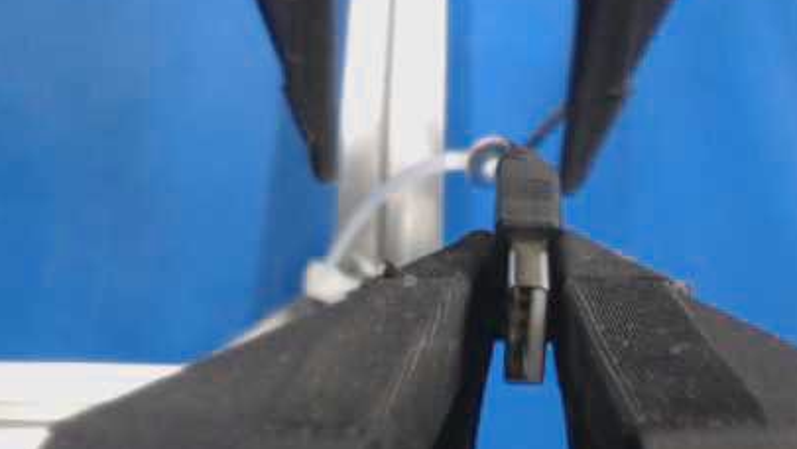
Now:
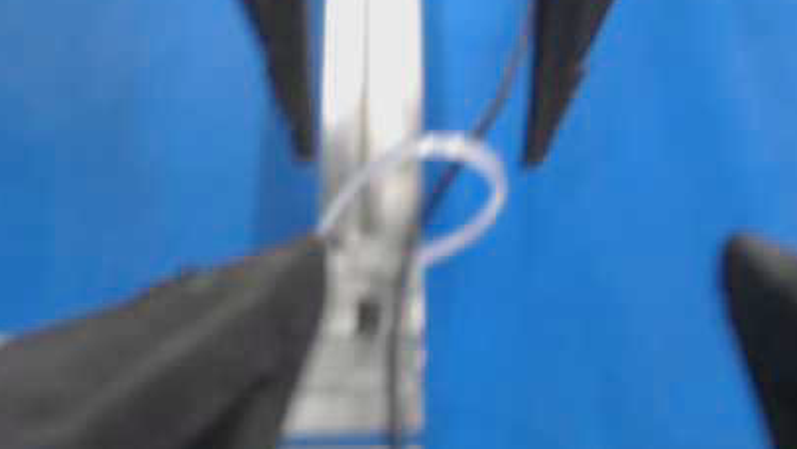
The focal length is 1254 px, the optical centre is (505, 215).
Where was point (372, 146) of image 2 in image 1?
[393, 164]
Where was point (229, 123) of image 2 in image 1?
[238, 139]
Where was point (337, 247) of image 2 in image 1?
[353, 271]
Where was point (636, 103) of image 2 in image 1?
[675, 131]
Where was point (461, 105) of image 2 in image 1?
[487, 126]
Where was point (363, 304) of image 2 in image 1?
hidden
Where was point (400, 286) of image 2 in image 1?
hidden
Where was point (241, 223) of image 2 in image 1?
[247, 247]
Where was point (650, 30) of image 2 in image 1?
[690, 55]
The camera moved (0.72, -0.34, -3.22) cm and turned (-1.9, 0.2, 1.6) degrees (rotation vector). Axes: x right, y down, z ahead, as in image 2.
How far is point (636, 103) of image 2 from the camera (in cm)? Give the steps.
In image 1: (675, 131)
Lens distortion: small
Corrected for the turn = (675, 131) rotated by (1.9, -0.2, -1.6) degrees = (668, 85)
Parallax in x = 668 - 636 = 32 px
Pixels from centre = 668 - 505 = 163 px
Depth = (focal length × move right - pixels from centre × move ahead) / parallax = (1254 × 0.72 - 163 × (-3.22)) / 32 = (902.88 - (-524.86)) / 32 = 1427.74 / 32 = 44.6 cm
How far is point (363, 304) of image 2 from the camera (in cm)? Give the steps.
In image 1: hidden, so can't triangulate
Estimated depth ≈ 35.3 cm
